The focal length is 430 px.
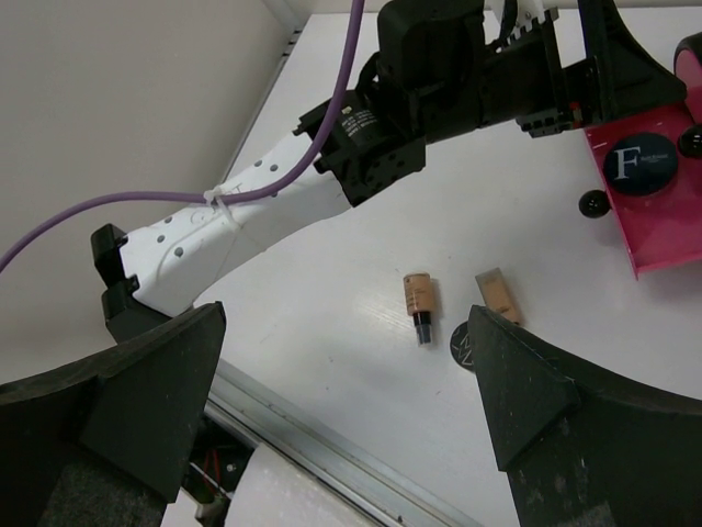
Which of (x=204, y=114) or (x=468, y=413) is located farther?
(x=204, y=114)

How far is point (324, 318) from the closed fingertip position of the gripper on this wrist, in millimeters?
508

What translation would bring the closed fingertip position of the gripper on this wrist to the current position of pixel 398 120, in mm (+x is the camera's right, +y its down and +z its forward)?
(35, -127, 182)

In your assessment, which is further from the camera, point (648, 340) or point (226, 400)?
point (226, 400)

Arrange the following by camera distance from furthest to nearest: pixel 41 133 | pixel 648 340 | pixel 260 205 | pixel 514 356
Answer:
pixel 41 133 → pixel 648 340 → pixel 260 205 → pixel 514 356

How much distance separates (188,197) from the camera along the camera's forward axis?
1.226 ft

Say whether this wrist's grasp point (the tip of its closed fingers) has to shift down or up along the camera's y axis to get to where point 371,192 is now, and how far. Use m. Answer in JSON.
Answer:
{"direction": "up", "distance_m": 0.074}

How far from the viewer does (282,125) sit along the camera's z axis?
0.836 metres

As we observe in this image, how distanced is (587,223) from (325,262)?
14.67 inches

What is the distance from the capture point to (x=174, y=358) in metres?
0.112

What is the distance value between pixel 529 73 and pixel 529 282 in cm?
27.5

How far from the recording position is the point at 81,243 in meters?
0.728

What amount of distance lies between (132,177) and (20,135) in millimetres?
173

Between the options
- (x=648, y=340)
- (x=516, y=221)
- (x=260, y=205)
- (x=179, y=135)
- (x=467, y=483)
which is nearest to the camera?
(x=260, y=205)

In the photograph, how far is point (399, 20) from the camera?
278 mm

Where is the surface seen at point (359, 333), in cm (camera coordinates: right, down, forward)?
(-0.2, 10.4, 61.5)

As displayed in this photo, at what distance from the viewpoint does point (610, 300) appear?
19.15 inches

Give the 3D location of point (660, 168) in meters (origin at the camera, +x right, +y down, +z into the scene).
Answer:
(0.288, -0.088, 0.409)

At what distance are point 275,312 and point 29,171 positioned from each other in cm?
42.7

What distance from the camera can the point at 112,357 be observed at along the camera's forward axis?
0.309ft

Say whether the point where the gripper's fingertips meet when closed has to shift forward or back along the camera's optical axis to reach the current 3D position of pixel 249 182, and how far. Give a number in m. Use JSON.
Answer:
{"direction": "forward", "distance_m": 0.185}

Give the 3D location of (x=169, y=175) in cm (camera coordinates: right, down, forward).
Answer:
(-36.7, -16.4, 82.0)

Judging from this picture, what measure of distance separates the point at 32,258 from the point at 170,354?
73.8 centimetres

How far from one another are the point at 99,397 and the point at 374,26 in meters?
0.867

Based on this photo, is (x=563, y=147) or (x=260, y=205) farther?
(x=563, y=147)

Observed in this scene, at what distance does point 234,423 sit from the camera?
66.5 cm

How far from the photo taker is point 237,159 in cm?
86.2
